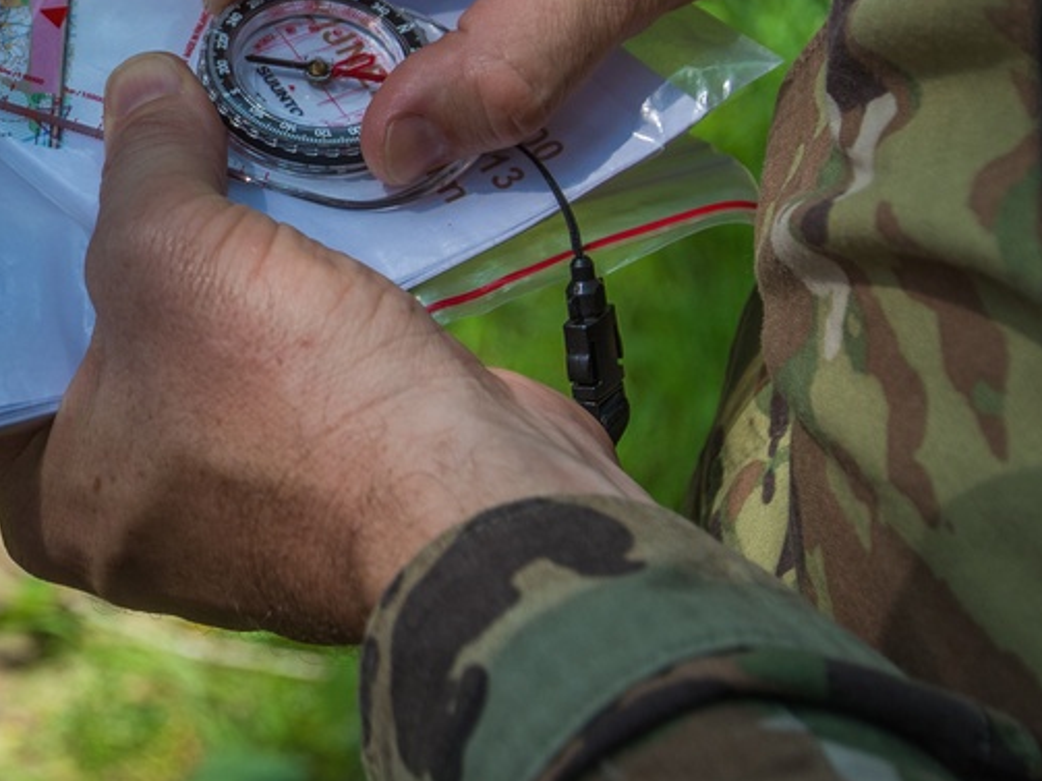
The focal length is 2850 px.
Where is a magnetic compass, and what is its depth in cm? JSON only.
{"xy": [309, 85], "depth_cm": 63.8}
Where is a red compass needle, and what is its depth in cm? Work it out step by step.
Pixel: (328, 69)
Edge pixels: (245, 59), (388, 73)
Apparent size = √((388 - 245)² + (73 - 59)²) = 144 px
Physical size ≈ 3.2 cm
Depth = focal length × physical size / apparent size = 2850 × 3.2 / 144 = 63.3 cm
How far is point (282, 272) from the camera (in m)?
0.56
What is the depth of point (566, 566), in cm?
49.9
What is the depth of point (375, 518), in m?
0.53
